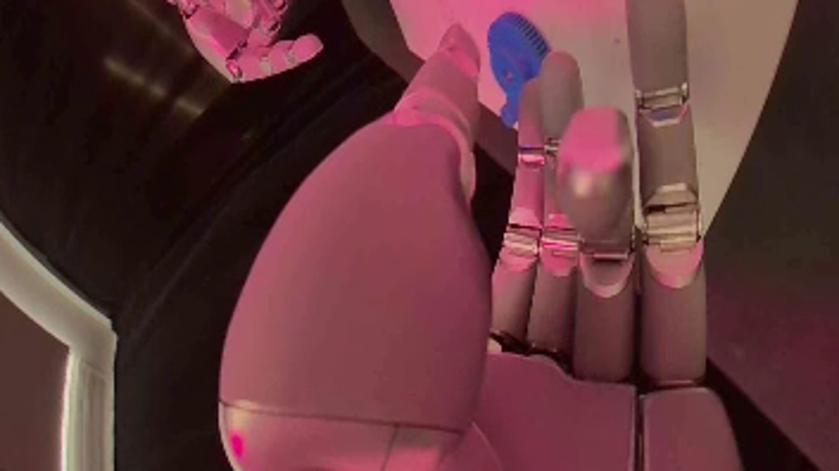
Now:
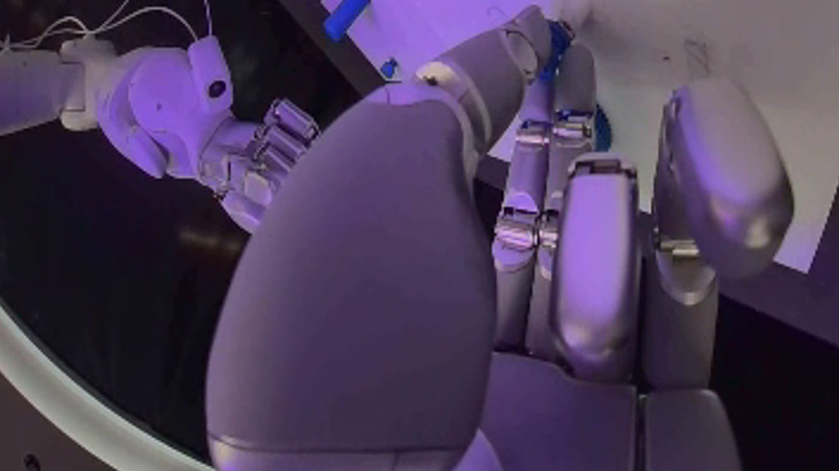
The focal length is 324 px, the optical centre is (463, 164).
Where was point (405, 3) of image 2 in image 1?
out of view
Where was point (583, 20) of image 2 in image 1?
out of view
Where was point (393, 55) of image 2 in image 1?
out of view
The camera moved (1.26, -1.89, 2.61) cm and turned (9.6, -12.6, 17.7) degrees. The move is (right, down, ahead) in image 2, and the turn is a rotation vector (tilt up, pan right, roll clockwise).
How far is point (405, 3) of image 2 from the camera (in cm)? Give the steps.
Match in image 1: out of view, so can't triangulate
Depth by eye: about 21.3 cm
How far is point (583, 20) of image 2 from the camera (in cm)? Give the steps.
Match in image 1: out of view, so can't triangulate
Depth by eye: about 12.7 cm
